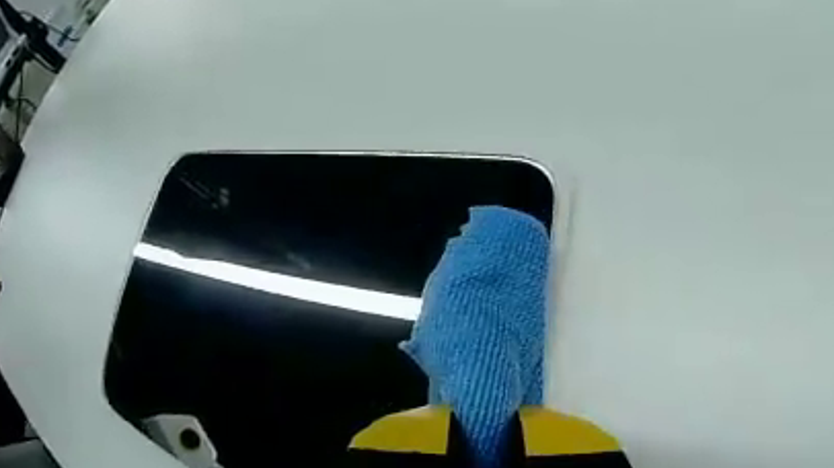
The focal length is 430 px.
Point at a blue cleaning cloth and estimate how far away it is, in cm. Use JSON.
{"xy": [475, 341], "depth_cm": 10.0}
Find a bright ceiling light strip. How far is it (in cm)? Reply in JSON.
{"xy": [366, 300], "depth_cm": 15.2}
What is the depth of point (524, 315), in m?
0.109
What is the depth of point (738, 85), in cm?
15.9
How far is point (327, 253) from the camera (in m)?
0.165
